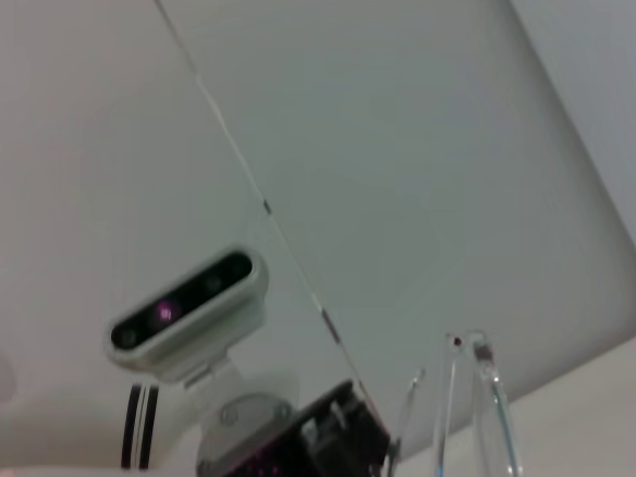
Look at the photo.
estimated 3D distance, pixel column 306, row 399 to pixel column 192, row 69: 392 millimeters
straight-line distance pixel column 20, row 390 to pixel column 543, row 283: 612 millimeters
pixel column 338, row 276 depth from viewpoint: 765 millimeters
depth of pixel column 192, row 69: 705 millimeters
pixel column 88, row 233 z-depth: 709 millimeters
